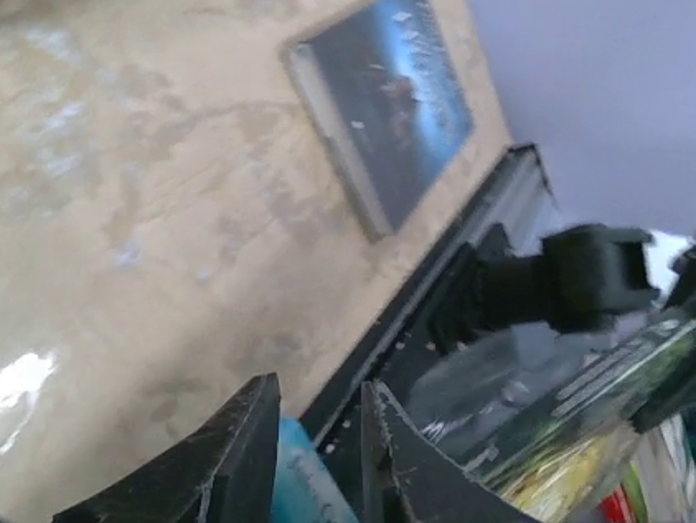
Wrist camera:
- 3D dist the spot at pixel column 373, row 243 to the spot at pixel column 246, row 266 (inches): 5.5
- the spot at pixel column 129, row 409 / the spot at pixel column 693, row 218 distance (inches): 28.4
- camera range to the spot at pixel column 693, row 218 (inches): 30.6
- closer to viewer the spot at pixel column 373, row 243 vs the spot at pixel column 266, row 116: spot at pixel column 266, row 116
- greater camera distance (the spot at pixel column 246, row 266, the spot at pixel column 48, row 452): spot at pixel column 246, row 266
